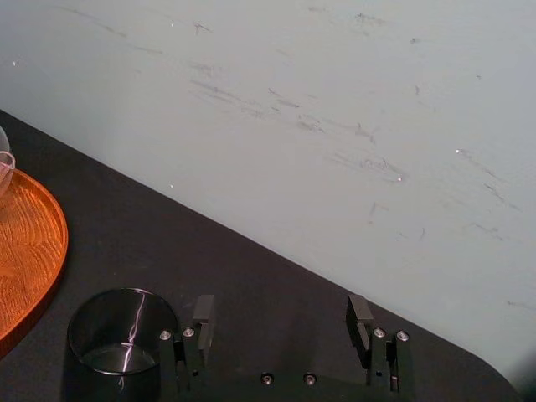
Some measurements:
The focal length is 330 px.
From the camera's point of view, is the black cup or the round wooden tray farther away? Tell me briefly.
It's the round wooden tray.
